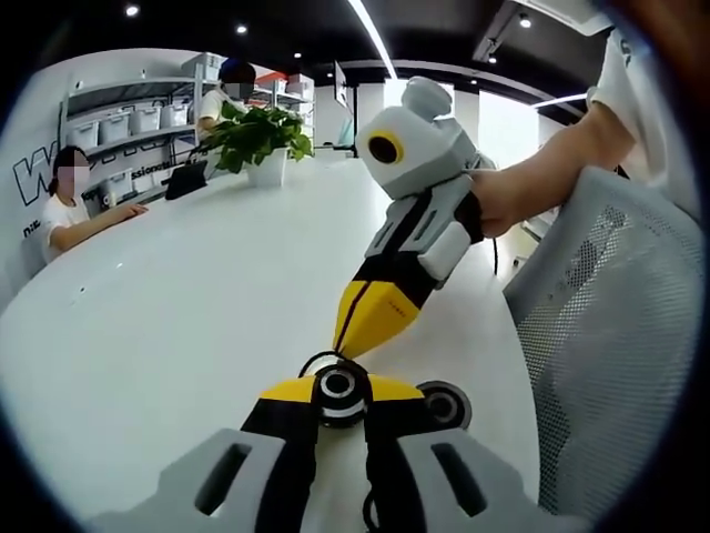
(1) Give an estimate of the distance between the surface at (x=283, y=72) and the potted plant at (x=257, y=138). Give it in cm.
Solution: approximately 453.5 cm
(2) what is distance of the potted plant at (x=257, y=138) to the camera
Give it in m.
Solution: approximately 0.600 m
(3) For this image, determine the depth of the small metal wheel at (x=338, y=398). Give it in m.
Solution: approximately 0.114 m
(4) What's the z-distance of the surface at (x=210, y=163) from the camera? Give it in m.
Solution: approximately 0.970 m
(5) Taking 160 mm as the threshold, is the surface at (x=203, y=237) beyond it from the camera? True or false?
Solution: true
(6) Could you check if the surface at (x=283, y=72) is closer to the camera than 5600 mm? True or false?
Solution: true
